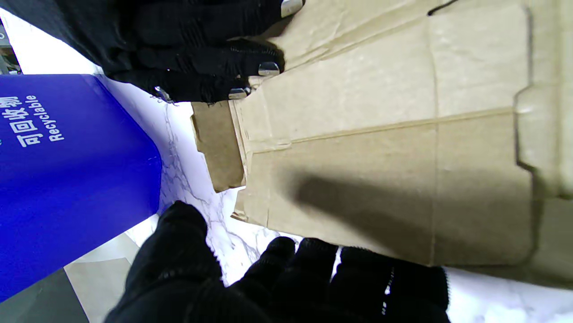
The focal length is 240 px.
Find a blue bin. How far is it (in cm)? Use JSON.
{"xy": [80, 160], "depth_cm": 24.8}
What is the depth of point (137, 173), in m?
0.30
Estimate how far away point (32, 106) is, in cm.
26.4
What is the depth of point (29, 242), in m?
0.23
